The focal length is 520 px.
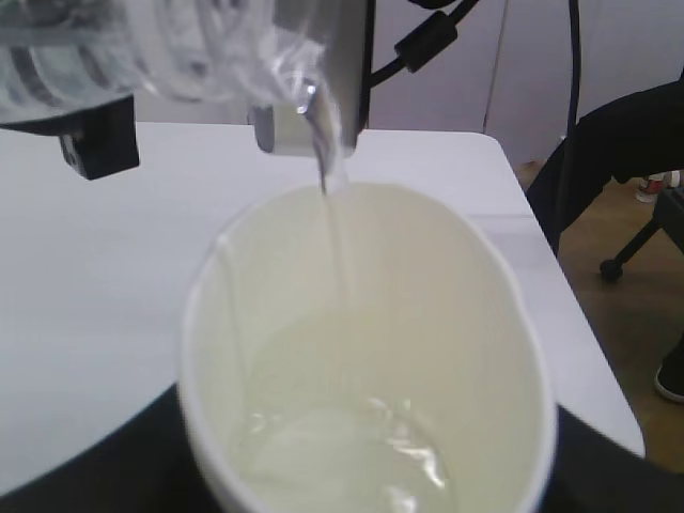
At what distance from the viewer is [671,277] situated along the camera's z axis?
1337 millimetres

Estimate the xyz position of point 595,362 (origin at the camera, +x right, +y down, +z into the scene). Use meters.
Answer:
(0.138, 0.067, 0.288)

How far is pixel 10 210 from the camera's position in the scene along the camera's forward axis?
41.5cm

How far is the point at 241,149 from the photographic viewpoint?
516 millimetres

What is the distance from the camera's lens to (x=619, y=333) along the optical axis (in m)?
1.173

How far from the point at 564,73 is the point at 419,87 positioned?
0.441 metres

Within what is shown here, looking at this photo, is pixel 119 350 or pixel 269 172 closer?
pixel 119 350

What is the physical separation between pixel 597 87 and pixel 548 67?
0.175 meters

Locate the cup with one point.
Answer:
(363, 320)

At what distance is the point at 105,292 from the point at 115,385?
8.2 cm

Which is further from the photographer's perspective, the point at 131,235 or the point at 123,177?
the point at 123,177

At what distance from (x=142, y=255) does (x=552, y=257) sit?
286 mm

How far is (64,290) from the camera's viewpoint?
1.104 feet

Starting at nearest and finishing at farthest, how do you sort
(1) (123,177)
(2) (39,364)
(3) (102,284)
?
1. (2) (39,364)
2. (3) (102,284)
3. (1) (123,177)

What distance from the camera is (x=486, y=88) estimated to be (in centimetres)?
164.8

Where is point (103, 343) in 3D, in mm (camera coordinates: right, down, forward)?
(-135, 59, 298)

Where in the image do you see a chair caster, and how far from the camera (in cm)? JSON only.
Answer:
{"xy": [611, 269], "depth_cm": 130.8}

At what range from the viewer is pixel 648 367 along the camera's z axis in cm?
109.2

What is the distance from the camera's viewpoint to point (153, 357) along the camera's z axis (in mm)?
289
